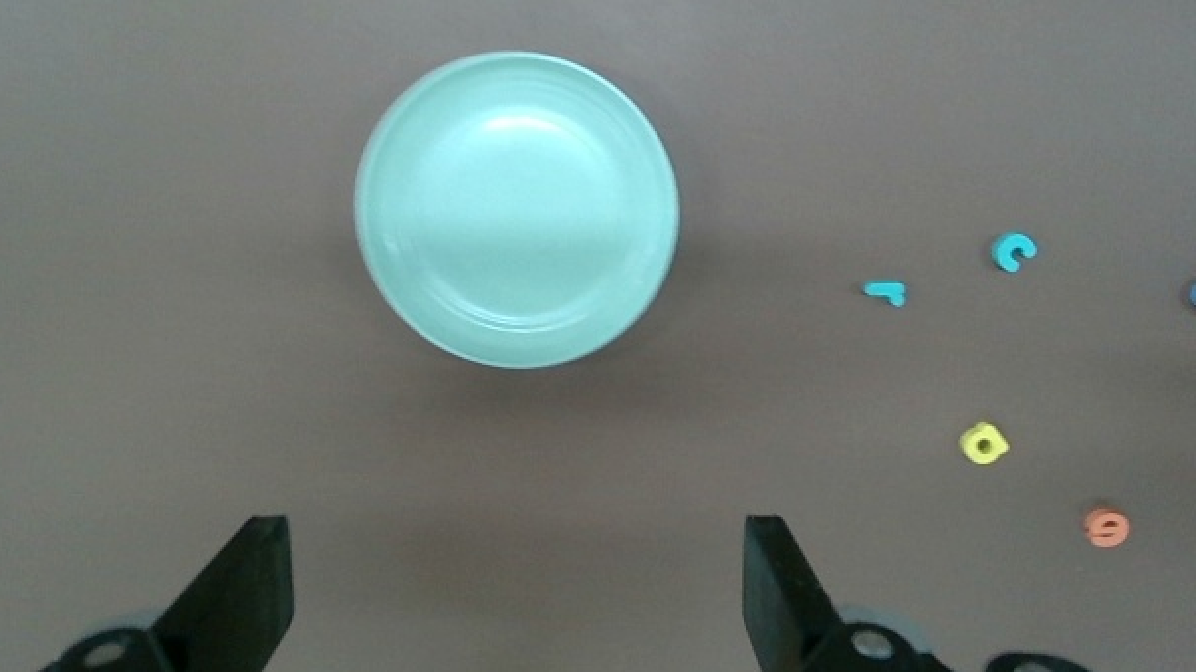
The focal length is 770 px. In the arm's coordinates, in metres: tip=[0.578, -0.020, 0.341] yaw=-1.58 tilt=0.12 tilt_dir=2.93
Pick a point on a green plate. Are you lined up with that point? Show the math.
Green plate: pixel (518, 209)
Where the gripper would land: (563, 232)
Offset right in the image ≈ -0.029 m
Offset up in the image ≈ 0.016 m
Image right, in the arm's axes = (cos(yaw), sin(yaw)) = (cos(-1.58), sin(-1.58)) = (-0.009, -1.000)
Image up, in the arm's axes = (-sin(yaw), cos(yaw)) = (1.000, -0.009)
Move = offset right × image right + offset up × image up = -0.029 × (-0.009, -1.000) + 0.016 × (1.000, -0.009) = (0.016, 0.029) m
Target = tip + move = (0.578, -0.020) + (0.016, 0.029) = (0.594, 0.009) m
Length of the move = √(0.016² + 0.029²) = 0.033 m
Lined up (within 0.02 m)? 0.033 ≥ 0.02, so no
